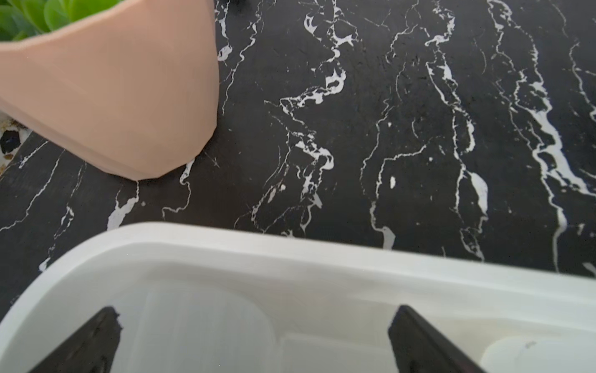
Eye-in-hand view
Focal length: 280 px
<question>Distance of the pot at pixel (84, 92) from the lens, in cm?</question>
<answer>10 centimeters</answer>
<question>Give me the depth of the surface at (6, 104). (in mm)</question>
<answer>96 millimeters</answer>
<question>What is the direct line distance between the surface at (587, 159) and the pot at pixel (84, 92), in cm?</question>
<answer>30 centimeters</answer>
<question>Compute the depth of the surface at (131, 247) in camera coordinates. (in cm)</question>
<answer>10 centimeters</answer>
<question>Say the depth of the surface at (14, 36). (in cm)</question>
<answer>9 centimeters</answer>
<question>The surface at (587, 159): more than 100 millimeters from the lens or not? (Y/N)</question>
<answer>Y</answer>
